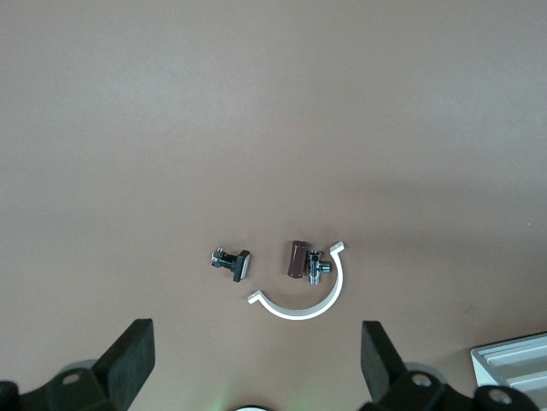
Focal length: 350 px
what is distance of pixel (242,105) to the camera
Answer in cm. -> Approximately 58.8 cm.
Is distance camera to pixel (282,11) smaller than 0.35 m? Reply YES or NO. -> NO
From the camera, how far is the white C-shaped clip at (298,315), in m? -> I'd say 0.640 m.
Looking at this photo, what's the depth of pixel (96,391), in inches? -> Depth: 4.2 in.
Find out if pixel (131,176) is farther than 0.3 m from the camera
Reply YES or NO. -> YES
